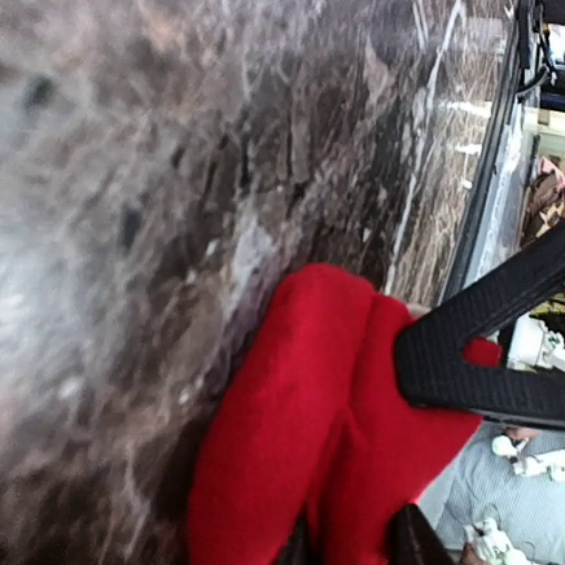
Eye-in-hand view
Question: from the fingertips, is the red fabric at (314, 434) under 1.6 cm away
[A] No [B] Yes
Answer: A

